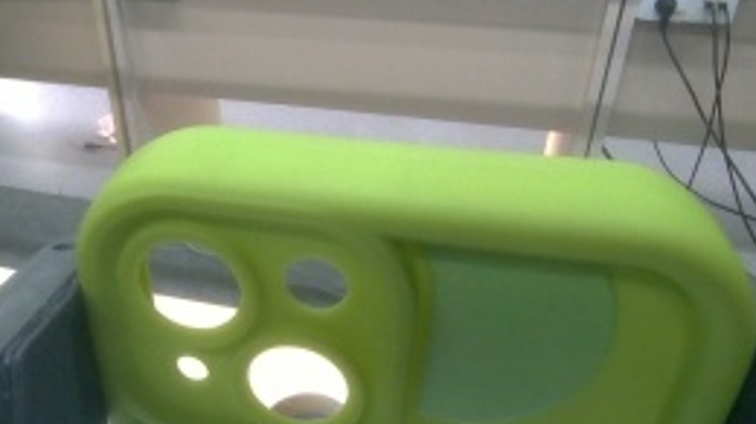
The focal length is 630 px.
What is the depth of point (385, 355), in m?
0.075
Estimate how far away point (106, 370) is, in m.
0.086
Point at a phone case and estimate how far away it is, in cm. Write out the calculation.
Pixel: (446, 399)
Edge pixels: (97, 347), (754, 347)
Size in the image = 754 - 97 = 657 px
Actual size: about 7.8 cm
Depth = focal length * actual size / size in the image = 630 * 7.8 / 657 = 7.5 cm
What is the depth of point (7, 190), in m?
1.874
